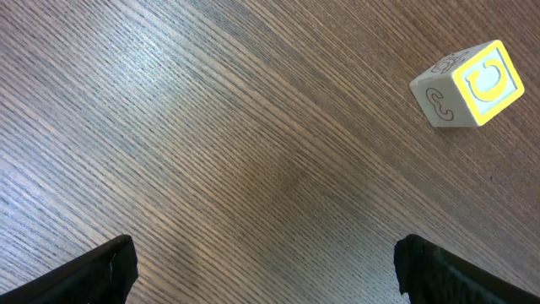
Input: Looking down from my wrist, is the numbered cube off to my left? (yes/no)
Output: No
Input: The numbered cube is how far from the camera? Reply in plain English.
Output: The depth is 12.7 cm.
